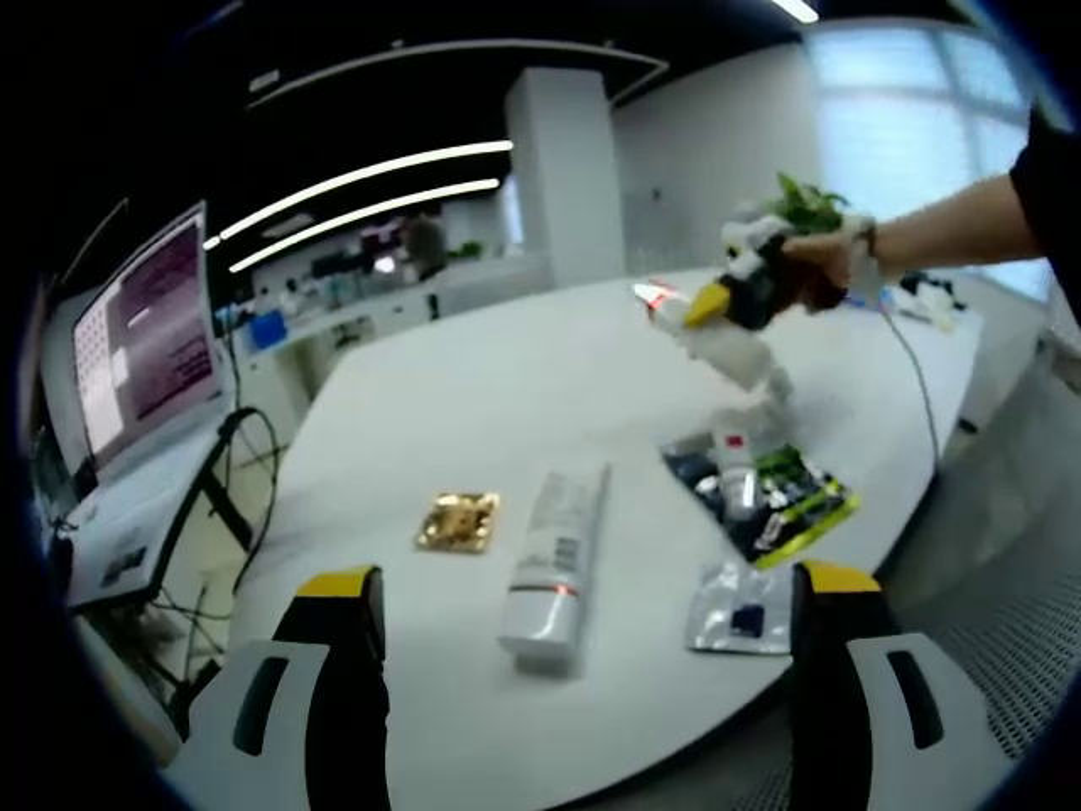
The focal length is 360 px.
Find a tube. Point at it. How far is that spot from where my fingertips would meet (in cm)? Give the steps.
Where the fingertips would meet: at (567, 555), depth ≈ 12.4 cm
Tube: at (554, 549), depth ≈ 20.7 cm
Forward = object depth − fingertip depth = 20.7 − 12.4 = 8.3 cm
Right of the fingertips ≈ -1.0 cm
Down from the fingertips ≈ 3.0 cm
Distance = √(forward² + right² + down²) = √(8.3² + (-1.0)² + 3.0²) = 8.9 cm
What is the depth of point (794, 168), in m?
1.668
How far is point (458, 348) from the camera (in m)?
0.717
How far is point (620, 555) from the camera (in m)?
0.230
